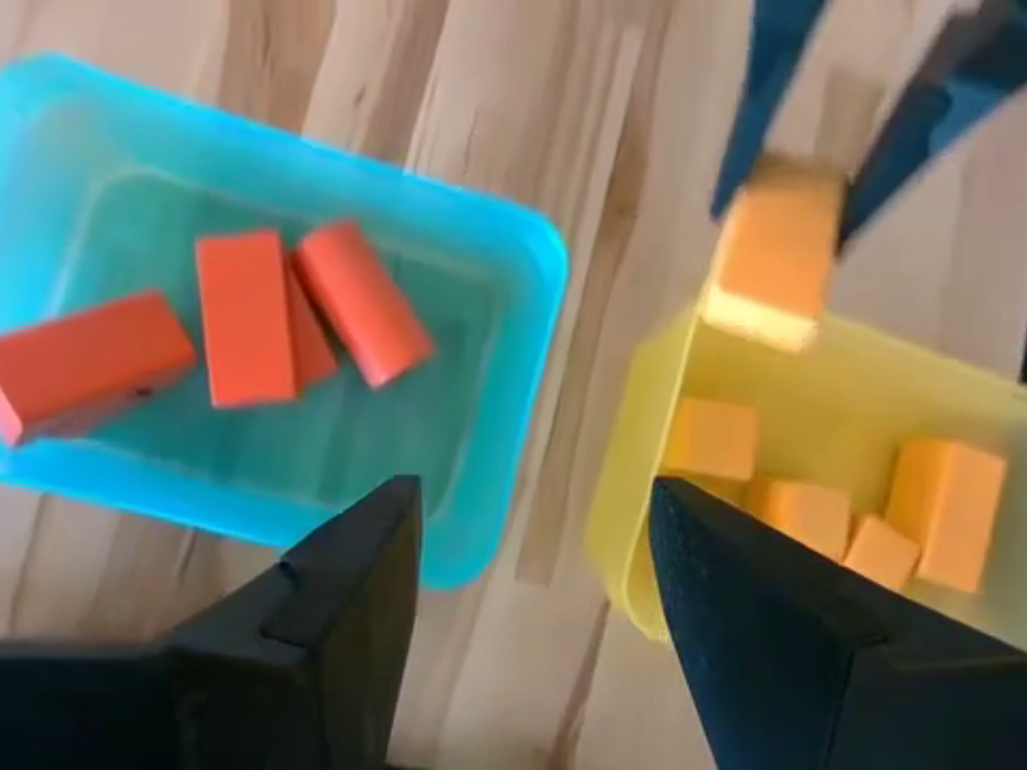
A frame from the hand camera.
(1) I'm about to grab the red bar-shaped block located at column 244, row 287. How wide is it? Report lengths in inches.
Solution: 1.2 in
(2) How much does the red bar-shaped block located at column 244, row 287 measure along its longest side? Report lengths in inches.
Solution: 2.4 in
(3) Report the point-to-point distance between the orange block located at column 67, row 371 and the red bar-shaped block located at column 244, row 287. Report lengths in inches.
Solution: 2.5 in
